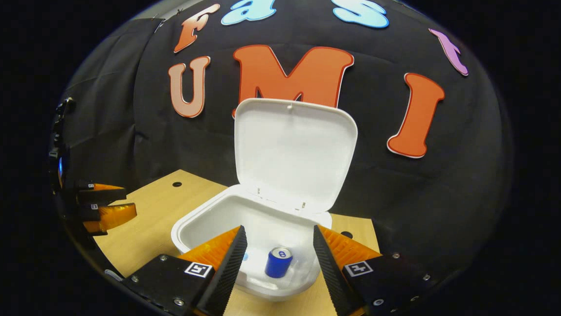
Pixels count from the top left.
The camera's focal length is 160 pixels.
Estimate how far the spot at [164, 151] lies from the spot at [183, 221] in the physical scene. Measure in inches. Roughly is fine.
26
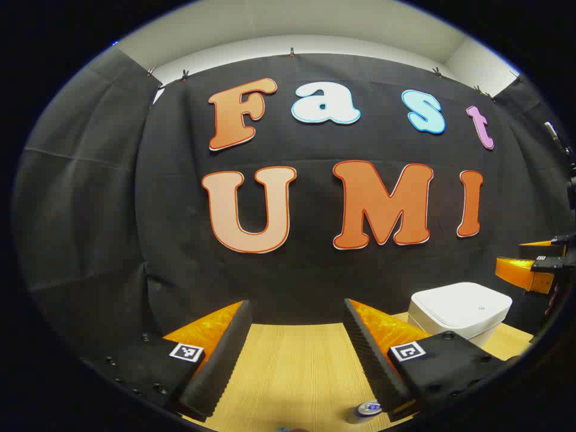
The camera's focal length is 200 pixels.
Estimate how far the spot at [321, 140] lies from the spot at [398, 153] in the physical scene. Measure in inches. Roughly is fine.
9
